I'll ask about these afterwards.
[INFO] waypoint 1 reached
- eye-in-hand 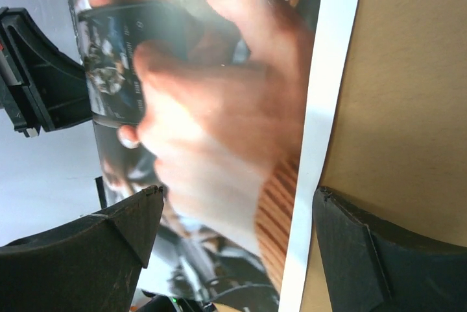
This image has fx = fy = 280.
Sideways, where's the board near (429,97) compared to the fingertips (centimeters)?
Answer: The sideways correction needed to align the end effector with the board near (429,97) is 7.3 centimeters to the right.
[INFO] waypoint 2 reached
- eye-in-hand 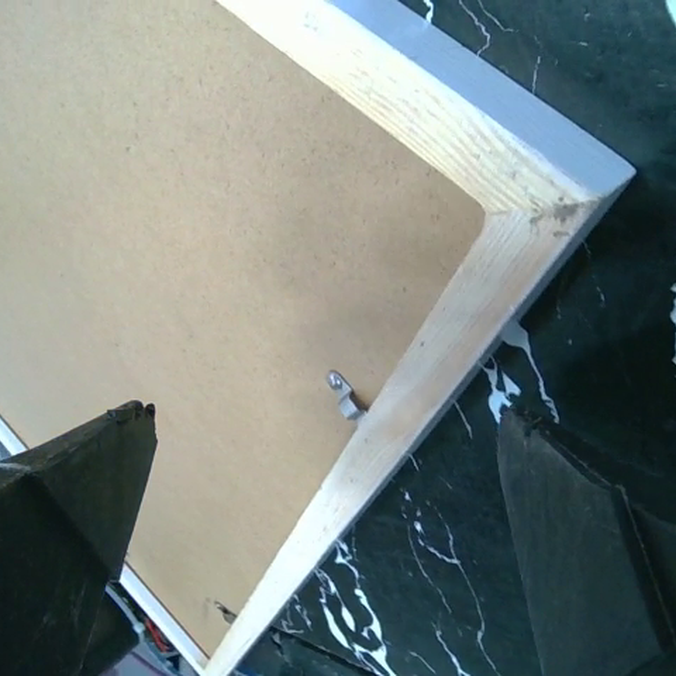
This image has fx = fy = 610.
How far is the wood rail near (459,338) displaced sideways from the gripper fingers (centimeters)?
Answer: The side-to-side move that centers the gripper on the wood rail near (459,338) is 3.5 centimeters to the right.
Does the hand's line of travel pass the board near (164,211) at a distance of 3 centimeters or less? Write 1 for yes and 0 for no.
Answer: 0
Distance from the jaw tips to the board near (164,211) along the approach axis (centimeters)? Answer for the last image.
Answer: In the gripper's forward direction, the gap from the tips to the board near (164,211) measures 9.6 centimeters.
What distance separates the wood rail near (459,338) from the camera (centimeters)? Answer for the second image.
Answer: The camera is separated from the wood rail near (459,338) by 15.7 centimeters.
